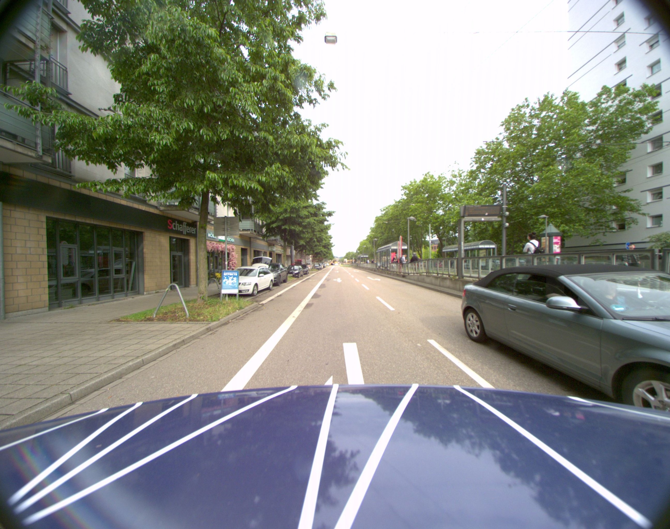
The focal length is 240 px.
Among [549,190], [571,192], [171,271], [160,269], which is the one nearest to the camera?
[160,269]

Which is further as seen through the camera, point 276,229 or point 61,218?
point 276,229

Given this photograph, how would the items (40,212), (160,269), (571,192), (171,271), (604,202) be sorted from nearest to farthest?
(40,212) < (160,269) < (171,271) < (571,192) < (604,202)

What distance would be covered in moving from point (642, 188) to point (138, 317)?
45868 mm

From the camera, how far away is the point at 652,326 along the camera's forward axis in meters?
2.40

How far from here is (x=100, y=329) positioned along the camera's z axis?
19.2ft

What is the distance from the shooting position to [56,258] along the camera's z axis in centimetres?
784

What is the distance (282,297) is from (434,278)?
8172mm

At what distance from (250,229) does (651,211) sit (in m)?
42.5

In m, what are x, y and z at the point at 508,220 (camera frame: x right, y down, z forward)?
(24.32, -6.60, 33.28)

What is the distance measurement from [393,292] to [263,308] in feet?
21.8

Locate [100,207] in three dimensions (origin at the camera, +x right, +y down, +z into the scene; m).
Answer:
(-8.80, -2.25, 8.80)

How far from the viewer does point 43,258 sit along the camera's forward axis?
718 cm

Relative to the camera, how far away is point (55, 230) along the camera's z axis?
7839mm

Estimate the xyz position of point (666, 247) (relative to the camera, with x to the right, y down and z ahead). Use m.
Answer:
(29.52, -1.76, 21.02)

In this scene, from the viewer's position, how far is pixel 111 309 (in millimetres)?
8428

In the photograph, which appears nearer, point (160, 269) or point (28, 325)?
point (28, 325)

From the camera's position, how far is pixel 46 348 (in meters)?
4.66

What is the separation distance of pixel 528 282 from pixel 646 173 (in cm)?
4052

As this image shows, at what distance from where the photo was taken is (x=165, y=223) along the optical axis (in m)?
12.0

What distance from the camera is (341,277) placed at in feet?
86.8

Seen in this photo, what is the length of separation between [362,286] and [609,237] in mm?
35715

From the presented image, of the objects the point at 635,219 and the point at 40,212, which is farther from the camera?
the point at 635,219
